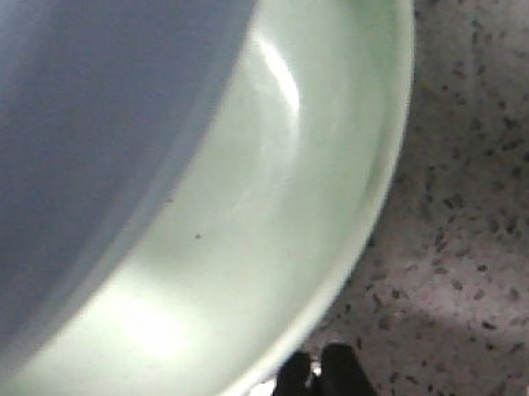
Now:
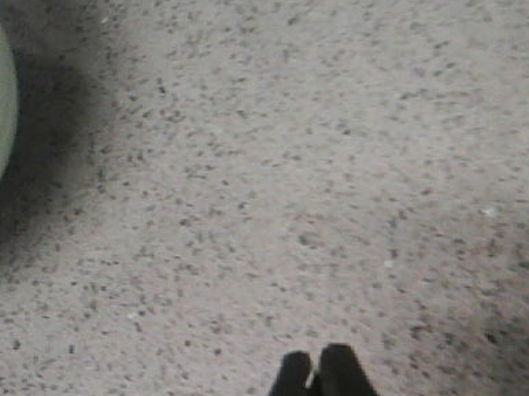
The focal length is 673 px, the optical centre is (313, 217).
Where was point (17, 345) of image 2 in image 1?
out of view
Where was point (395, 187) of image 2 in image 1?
out of view
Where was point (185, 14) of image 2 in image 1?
out of view
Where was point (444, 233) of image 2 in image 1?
out of view
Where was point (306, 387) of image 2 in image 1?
on the gripper
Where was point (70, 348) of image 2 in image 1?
out of view
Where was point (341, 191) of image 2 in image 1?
out of view
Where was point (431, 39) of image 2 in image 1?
out of view
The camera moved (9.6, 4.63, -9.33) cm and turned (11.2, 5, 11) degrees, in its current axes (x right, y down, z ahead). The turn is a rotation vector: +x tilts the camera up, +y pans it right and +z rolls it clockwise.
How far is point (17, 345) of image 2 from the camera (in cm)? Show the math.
Same point in image 1: out of view, so can't triangulate
Estimated depth: about 23.0 cm
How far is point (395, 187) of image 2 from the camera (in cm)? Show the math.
Same point in image 1: out of view, so can't triangulate
Estimated depth: about 22.1 cm
